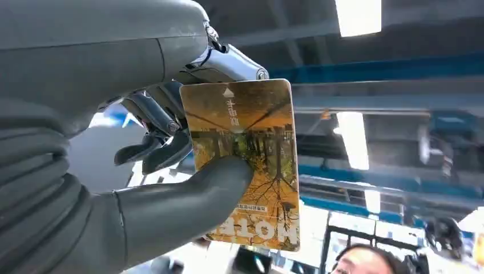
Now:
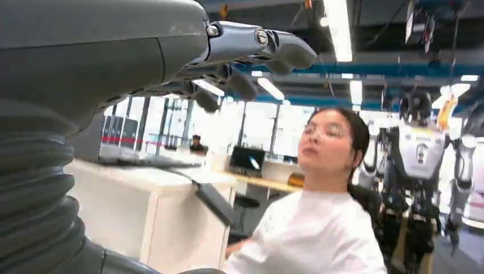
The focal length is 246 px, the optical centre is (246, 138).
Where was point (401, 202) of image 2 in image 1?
out of view
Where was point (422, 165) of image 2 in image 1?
out of view
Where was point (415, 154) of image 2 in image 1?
out of view
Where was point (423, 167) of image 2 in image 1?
out of view
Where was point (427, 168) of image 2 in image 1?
out of view
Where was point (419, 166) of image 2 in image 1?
out of view
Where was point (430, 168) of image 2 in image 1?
out of view
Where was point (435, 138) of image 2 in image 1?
out of view
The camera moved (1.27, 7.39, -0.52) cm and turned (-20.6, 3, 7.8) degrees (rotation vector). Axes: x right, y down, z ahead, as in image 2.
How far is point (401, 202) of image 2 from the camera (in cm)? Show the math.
In image 1: out of view, so can't triangulate
Depth by eye ≈ 164.1 cm
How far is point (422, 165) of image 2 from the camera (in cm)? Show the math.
In image 1: out of view, so can't triangulate
Depth by eye ≈ 153.2 cm
